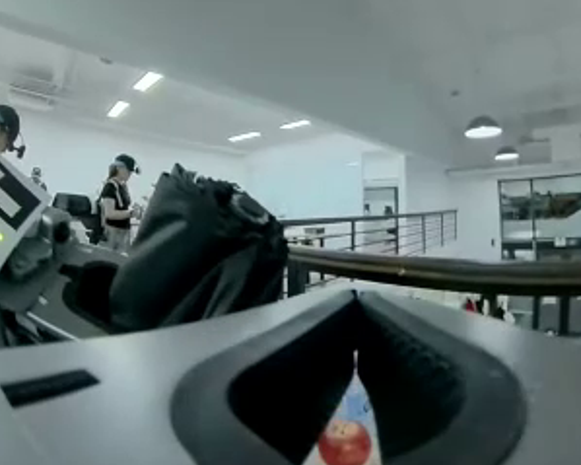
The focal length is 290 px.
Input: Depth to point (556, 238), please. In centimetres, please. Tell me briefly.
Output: Looking through the camera, point (556, 238) is about 536.1 centimetres away.
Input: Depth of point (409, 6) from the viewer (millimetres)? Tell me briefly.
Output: Measured from the camera, point (409, 6) is 2600 millimetres away.
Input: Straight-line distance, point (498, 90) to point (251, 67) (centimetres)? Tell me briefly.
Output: The straight-line distance between point (498, 90) and point (251, 67) is 450.7 centimetres.
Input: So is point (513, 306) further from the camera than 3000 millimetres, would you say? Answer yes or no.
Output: Yes.
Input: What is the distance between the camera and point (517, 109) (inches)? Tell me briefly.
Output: Along the camera's viewing axis, point (517, 109) is 176.6 inches out.
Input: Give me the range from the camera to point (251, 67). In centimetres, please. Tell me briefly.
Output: The distance between the lens and point (251, 67) is 255.4 centimetres.
